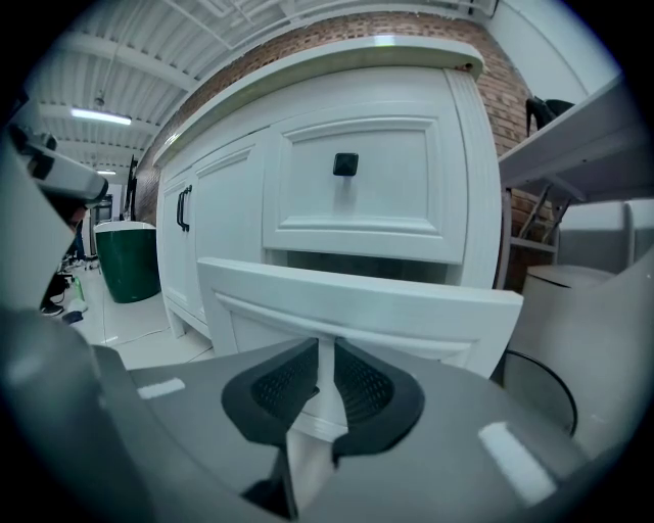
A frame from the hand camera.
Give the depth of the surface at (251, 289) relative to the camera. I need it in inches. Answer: 4.5 in.
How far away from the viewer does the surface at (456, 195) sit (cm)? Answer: It's about 14.2 cm away.
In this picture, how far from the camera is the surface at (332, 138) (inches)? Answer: It's about 7.2 in away.
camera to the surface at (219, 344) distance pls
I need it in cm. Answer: Depth: 14.1 cm.
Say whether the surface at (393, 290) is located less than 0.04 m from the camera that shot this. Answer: No.
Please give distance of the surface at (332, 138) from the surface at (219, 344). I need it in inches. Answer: Approximately 11.8 in.
